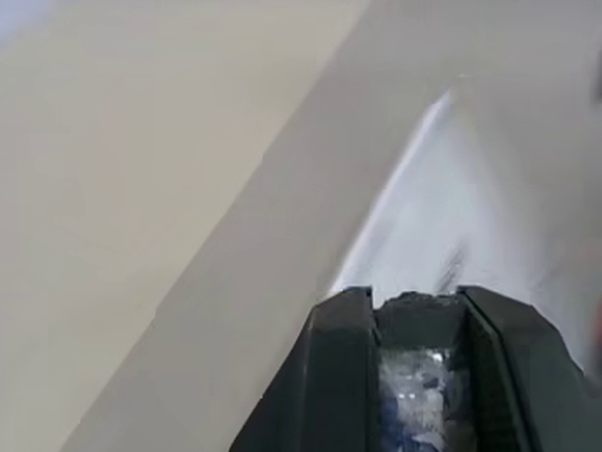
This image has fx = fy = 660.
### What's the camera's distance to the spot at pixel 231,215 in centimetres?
40.1 cm

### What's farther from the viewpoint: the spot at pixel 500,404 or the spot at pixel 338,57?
the spot at pixel 338,57

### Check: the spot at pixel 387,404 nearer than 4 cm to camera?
no

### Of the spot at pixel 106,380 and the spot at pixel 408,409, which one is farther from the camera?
the spot at pixel 106,380

